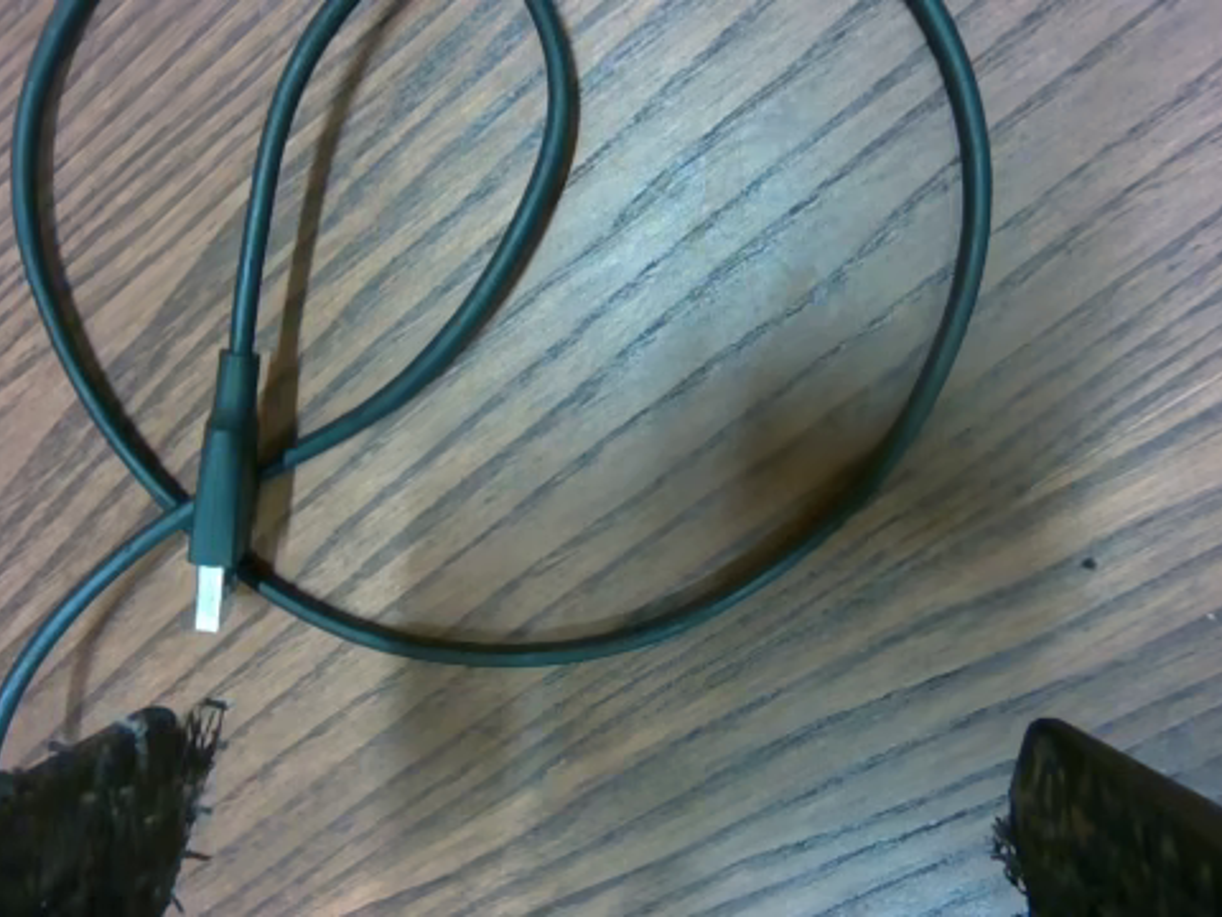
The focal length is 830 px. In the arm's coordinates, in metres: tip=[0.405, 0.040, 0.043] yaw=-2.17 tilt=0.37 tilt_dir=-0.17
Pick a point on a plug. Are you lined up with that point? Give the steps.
Plug: at (225, 497)
Spot straight below the gripper: (663, 629)
Error right in the picture ≈ -0.077 m
Error up in the picture ≈ 0.022 m
Picture right, in the arm's axes = (cos(yaw), sin(yaw)) = (cos(-2.17), sin(-2.17)) = (-0.564, -0.826)
Picture up, in the arm's axes = (-sin(yaw), cos(yaw)) = (0.826, -0.564)
Move = error right · picture right + error up · picture up = -0.077 · (-0.564, -0.826) + 0.022 · (0.826, -0.564) = (0.062, 0.051) m
New position = tip + move = (0.405, 0.040) + (0.062, 0.051) = (0.467, 0.091) m
Length of the move = √(0.062² + 0.051²) = 0.080 m
Lined up (within 0.02 m)? 0.080 ≥ 0.02, so no
